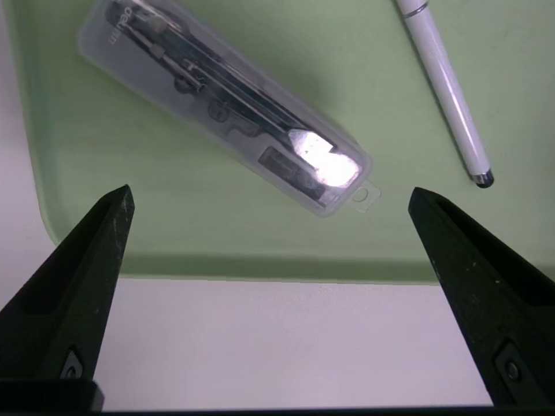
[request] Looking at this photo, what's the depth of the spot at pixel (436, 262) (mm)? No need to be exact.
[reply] 111 mm
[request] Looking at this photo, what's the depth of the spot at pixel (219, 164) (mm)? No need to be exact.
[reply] 169 mm
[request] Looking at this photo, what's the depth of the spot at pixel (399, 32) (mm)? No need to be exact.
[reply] 156 mm
